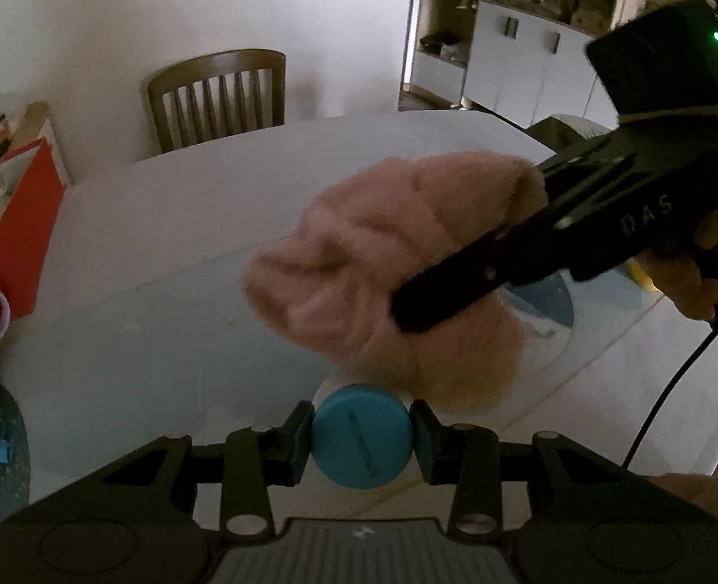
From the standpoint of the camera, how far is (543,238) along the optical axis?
11.6 cm

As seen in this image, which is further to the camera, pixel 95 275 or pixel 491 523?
pixel 95 275

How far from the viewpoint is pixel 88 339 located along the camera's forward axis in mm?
318

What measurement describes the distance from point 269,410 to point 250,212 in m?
0.27

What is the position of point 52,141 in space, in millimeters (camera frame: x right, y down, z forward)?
(-885, -454, 808)

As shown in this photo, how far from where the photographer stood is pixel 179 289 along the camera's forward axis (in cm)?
37.1

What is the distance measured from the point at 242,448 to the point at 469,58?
311.9 centimetres

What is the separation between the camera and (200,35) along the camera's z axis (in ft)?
3.11

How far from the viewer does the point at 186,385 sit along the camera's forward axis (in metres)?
0.30

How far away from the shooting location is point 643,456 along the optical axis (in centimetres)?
26.8

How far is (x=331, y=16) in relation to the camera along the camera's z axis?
3.677ft

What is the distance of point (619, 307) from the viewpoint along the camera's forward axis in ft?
1.31

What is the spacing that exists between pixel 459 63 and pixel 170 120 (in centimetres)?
244.2

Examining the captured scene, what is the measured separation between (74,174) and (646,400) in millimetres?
1489

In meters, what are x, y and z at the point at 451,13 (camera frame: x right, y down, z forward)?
(0.735, -2.281, 2.514)

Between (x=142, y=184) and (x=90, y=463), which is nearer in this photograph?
(x=90, y=463)

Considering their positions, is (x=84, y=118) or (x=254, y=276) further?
(x=84, y=118)

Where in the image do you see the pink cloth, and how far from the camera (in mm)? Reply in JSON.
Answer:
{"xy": [387, 292], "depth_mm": 147}
